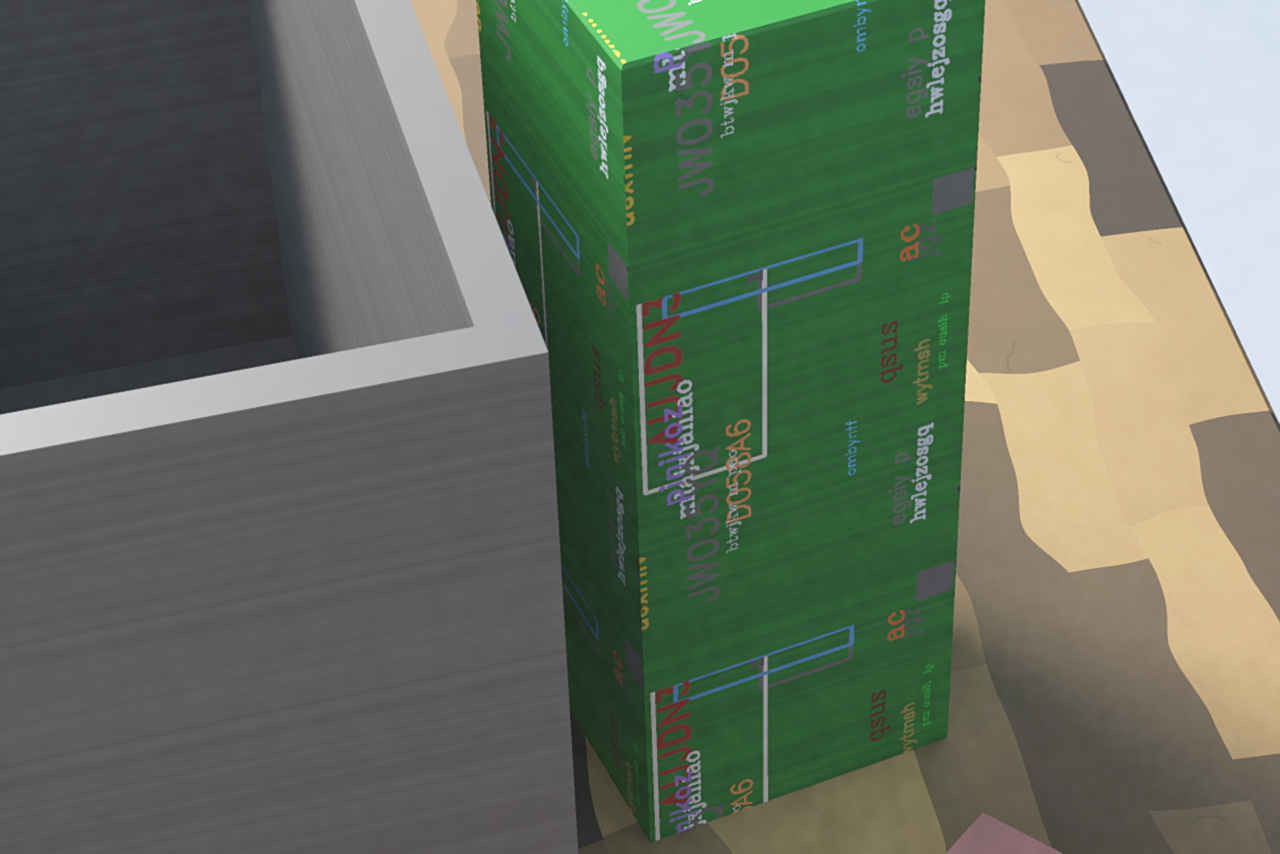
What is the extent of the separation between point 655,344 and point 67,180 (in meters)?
0.232

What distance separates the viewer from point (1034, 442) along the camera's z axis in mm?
784

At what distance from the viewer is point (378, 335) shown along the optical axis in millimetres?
609

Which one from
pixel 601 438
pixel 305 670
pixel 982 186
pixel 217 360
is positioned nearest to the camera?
pixel 305 670

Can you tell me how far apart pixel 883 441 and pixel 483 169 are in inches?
10.64

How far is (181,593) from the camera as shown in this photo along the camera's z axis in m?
0.478

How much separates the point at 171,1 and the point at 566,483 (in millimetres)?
172

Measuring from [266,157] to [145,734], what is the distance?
1.025 ft

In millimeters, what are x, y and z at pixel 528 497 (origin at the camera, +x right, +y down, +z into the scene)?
(-17, 11, 484)

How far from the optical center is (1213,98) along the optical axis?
7.356ft

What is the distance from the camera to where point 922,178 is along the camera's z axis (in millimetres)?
600

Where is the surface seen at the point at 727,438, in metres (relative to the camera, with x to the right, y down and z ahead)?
(0.017, 0.002, 0.620)

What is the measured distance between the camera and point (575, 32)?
57.1 cm

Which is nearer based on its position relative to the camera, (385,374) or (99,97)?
(385,374)

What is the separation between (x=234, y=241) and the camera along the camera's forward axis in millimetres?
797

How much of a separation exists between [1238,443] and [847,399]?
189 millimetres

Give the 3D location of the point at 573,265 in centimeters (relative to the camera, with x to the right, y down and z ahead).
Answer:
(-1.3, -3.2, 61.4)

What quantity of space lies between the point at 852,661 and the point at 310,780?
19.4 centimetres

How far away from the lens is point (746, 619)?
0.654 m

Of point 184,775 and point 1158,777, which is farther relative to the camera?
point 1158,777

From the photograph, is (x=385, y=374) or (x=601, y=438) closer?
(x=385, y=374)

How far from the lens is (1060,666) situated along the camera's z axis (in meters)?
0.724

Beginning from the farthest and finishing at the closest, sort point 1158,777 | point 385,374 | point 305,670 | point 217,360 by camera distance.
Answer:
point 217,360
point 1158,777
point 305,670
point 385,374
